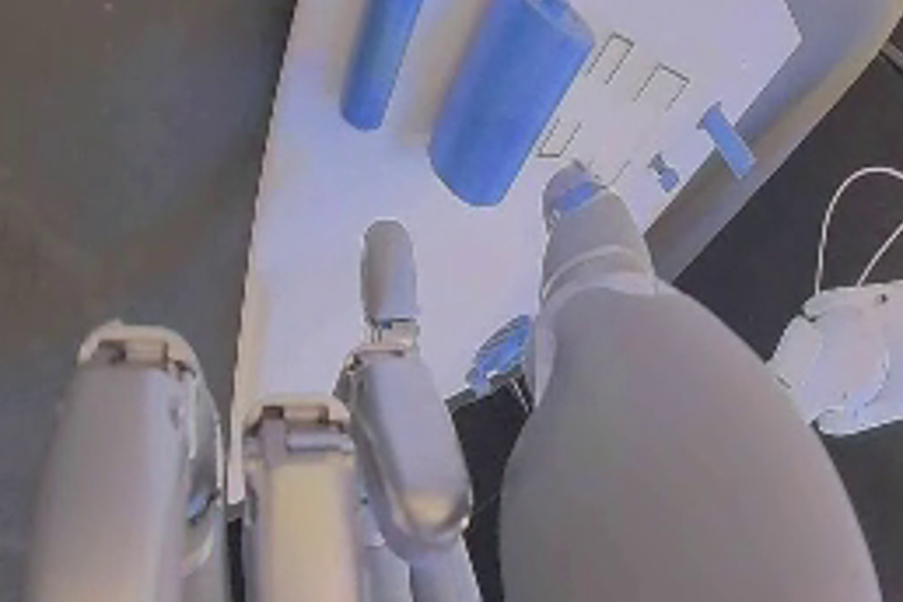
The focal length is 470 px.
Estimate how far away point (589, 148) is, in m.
0.208
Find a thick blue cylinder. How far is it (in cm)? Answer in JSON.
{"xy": [526, 43], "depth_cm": 12.2}
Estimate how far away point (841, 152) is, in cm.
62.0
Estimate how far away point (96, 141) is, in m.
0.089
